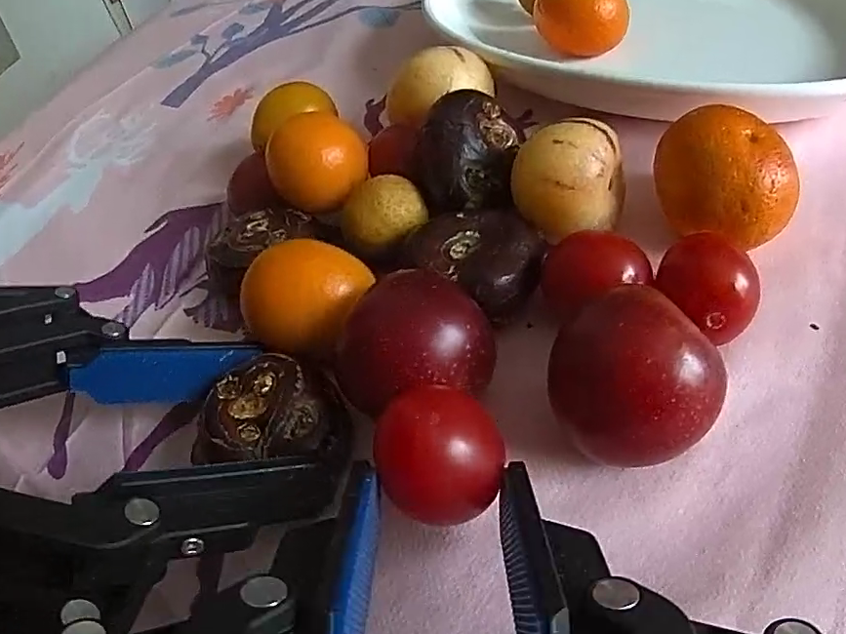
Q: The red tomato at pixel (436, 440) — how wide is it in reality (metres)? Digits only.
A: 0.026
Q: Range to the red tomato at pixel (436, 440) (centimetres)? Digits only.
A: 11.3
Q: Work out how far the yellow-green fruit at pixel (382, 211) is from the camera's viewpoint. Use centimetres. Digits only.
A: 18.6
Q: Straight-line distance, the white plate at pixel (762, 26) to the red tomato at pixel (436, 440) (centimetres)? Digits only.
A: 29.6
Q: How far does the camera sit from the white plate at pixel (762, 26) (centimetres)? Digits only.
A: 26.2
